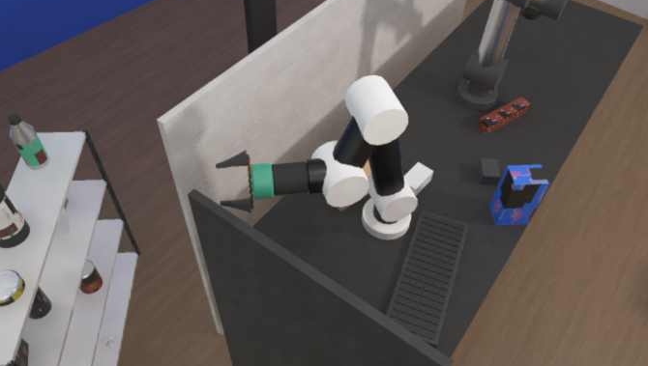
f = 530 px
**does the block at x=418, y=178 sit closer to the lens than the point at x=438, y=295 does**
No.

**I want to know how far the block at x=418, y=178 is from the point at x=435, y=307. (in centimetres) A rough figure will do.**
38 centimeters.

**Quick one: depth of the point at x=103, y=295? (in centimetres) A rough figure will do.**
181 centimeters.

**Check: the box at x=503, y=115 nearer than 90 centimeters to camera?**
No.

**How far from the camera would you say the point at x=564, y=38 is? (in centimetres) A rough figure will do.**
198 centimeters.

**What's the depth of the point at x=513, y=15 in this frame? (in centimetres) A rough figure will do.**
147 centimeters.

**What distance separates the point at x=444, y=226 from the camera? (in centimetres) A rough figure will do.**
138 centimeters.

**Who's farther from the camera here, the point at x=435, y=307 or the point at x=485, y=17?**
The point at x=485, y=17.

